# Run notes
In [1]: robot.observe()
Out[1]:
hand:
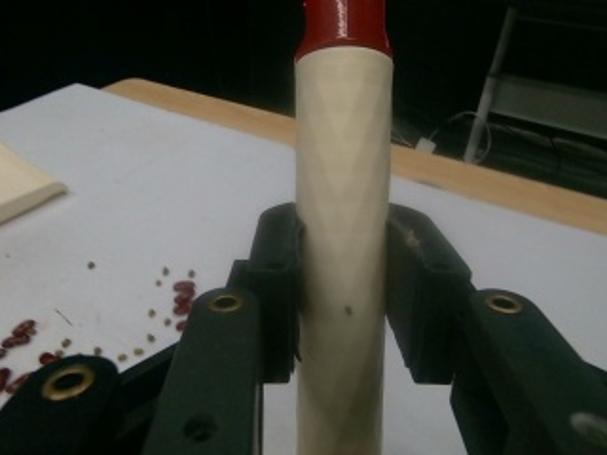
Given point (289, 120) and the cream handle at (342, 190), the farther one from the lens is point (289, 120).
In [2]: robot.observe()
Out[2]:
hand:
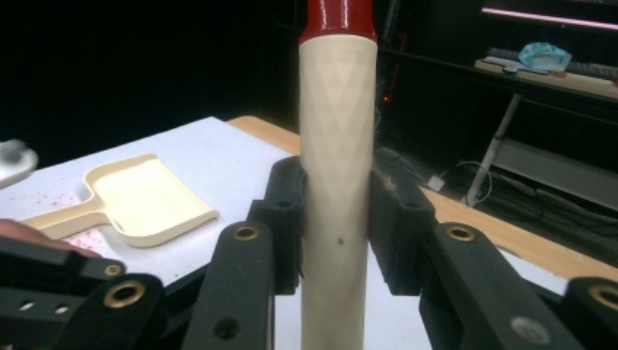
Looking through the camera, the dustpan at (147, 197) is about 39.7 cm away.
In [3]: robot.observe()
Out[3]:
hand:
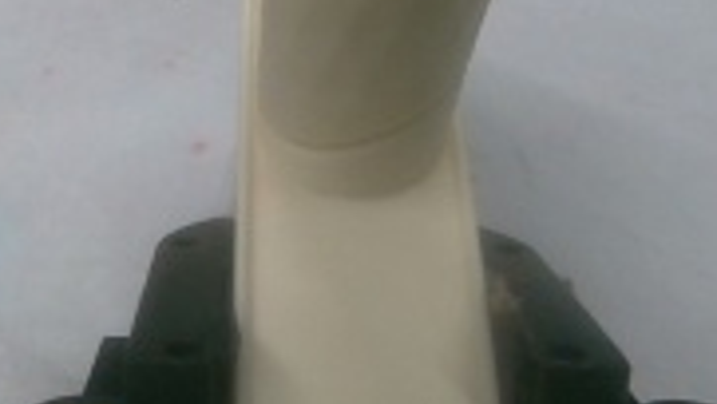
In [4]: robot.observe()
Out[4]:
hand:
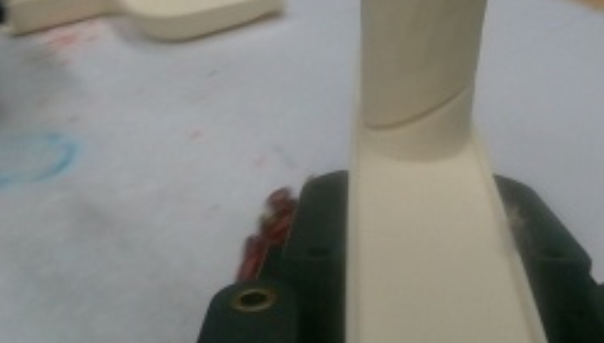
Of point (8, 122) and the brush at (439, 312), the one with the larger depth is point (8, 122).
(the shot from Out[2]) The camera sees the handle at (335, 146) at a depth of 9.1 cm.
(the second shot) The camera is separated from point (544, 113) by 136.4 cm.
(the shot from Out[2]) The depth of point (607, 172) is 131.6 cm.
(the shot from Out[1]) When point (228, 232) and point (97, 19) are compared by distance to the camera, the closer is point (228, 232).
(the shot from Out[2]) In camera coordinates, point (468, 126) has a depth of 161.5 cm.
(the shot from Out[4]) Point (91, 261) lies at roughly 23.2 cm from the camera.
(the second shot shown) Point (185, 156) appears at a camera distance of 49.3 cm.
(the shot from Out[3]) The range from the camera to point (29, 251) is 20.2 cm.
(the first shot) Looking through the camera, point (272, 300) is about 7.7 cm away.
